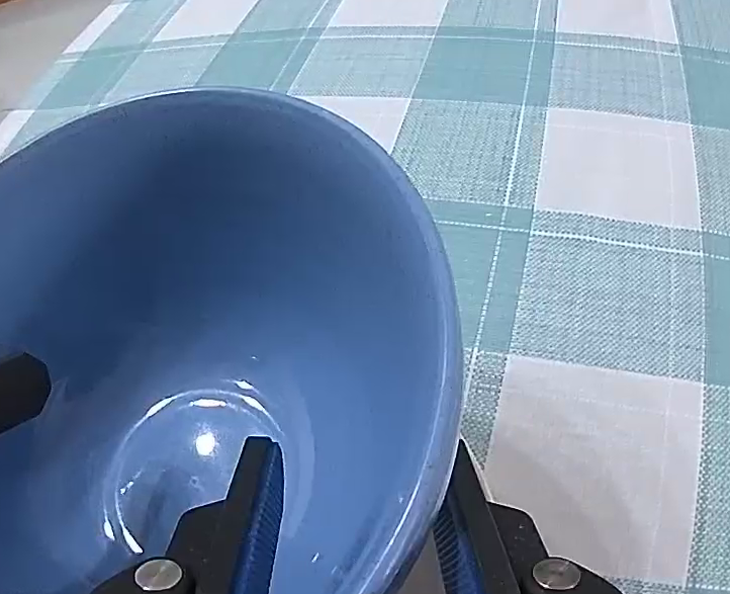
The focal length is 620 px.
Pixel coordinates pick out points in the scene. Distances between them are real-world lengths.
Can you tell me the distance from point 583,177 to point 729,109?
0.103 m

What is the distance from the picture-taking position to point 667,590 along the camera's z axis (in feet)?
0.551

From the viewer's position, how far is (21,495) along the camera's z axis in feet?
0.538

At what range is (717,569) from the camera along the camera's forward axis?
167mm

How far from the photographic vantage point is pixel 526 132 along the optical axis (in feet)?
0.969

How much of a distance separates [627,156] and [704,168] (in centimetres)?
3.9

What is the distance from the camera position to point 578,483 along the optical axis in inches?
7.70

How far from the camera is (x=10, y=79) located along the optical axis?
151.7 centimetres

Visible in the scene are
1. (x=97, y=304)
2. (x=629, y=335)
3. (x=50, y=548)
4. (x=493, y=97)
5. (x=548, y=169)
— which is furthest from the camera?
(x=493, y=97)

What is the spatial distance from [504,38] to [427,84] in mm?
63

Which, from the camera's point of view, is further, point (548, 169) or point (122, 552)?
point (548, 169)

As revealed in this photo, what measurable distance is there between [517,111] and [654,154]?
75mm

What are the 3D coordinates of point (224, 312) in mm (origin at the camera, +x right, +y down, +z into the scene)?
(-42, 5, 186)

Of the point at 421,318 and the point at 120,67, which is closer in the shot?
the point at 421,318

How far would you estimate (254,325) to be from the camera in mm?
182

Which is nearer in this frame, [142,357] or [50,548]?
[50,548]

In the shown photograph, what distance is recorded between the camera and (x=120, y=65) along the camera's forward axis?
0.429 m

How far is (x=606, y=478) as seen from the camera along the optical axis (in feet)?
0.637

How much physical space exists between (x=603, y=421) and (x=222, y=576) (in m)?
0.166

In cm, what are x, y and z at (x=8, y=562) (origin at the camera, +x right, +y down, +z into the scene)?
(-10.5, 7.8, 14.9)

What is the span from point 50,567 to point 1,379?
0.199ft

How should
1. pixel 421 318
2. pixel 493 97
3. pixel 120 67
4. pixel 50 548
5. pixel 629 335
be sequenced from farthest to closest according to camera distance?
pixel 120 67, pixel 493 97, pixel 629 335, pixel 50 548, pixel 421 318

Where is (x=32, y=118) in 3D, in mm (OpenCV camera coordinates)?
(-256, -139, 418)
